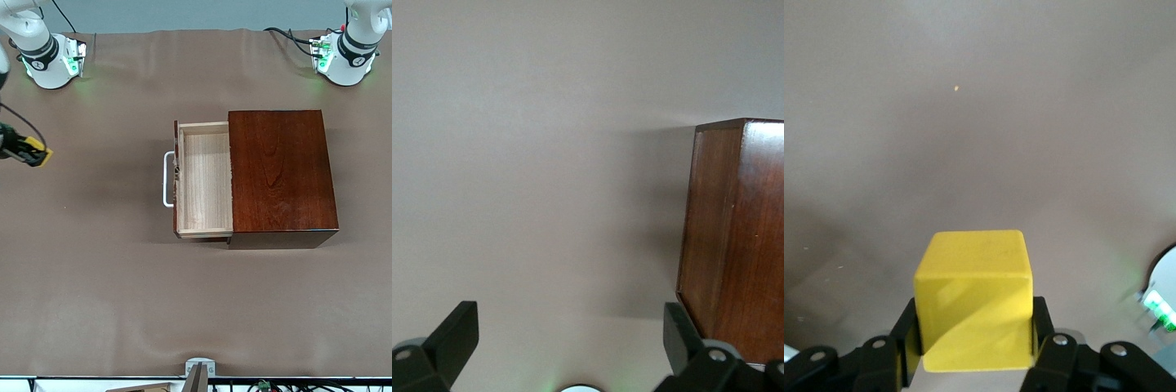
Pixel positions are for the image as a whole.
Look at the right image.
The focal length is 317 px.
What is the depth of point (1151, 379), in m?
0.091
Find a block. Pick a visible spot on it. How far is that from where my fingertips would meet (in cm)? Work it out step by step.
Where the fingertips would meet: pixel (977, 312), depth ≈ 16.4 cm
Block: pixel (974, 301), depth ≈ 13.2 cm
Forward = object depth - fingertip depth = 13.2 - 16.4 = -3.2 cm
Right of the fingertips ≈ 0.1 cm
Down from the fingertips ≈ -1.7 cm
Straight-line distance = √(forward² + right² + down²) = √((-3.2)² + 0.1² + (-1.7)²) = 3.6 cm
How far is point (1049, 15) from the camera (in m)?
0.370
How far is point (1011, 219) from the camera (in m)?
0.485
